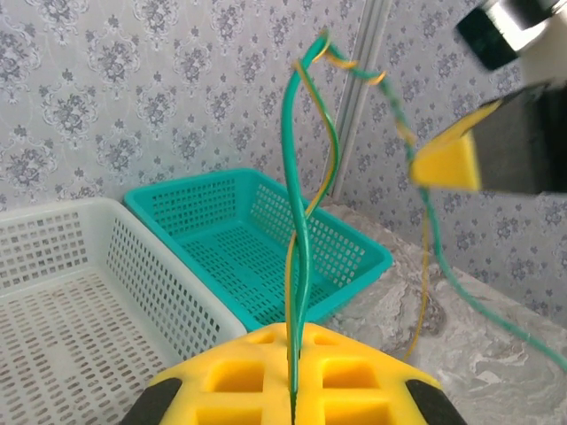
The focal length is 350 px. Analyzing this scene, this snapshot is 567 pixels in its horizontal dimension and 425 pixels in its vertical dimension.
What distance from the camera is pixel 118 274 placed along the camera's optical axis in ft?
1.598

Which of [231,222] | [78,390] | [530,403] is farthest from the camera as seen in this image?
[231,222]

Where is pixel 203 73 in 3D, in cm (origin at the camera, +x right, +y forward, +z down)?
(-13.3, 54.6, -22.0)

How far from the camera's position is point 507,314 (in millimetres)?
602

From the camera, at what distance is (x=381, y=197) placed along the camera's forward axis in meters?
0.867

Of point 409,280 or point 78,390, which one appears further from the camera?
point 409,280

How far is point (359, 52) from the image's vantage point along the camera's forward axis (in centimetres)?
78.2

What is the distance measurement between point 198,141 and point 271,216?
0.619 ft

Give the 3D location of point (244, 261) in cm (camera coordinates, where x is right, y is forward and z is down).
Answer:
(-7.4, 59.8, 8.3)

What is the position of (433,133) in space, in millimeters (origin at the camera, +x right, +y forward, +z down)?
(312, 740, -171)

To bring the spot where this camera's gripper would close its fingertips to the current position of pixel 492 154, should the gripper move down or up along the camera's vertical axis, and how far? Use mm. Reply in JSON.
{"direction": "up", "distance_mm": 69}

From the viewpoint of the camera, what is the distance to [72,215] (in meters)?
0.479

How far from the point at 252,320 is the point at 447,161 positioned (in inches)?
9.61

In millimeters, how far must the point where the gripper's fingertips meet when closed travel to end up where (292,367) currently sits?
27

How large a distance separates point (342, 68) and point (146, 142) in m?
0.476

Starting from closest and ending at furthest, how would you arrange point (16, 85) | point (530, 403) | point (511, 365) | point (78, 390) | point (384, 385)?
point (384, 385) → point (78, 390) → point (16, 85) → point (530, 403) → point (511, 365)

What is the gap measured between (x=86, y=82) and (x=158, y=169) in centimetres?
16.6

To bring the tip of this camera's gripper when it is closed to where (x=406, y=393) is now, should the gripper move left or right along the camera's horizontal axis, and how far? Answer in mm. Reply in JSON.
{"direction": "right", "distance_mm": 19}

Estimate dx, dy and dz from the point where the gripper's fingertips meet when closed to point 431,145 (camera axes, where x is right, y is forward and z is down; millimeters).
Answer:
(94, 138, -80)

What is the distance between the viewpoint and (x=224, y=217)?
2.227 ft

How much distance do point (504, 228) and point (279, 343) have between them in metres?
0.749

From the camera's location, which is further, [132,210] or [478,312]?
[478,312]

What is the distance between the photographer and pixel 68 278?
487 millimetres

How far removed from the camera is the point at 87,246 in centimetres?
50.3

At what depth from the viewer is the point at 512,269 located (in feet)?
2.278

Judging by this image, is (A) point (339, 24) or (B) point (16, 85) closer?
(B) point (16, 85)

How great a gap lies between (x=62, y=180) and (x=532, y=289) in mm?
838
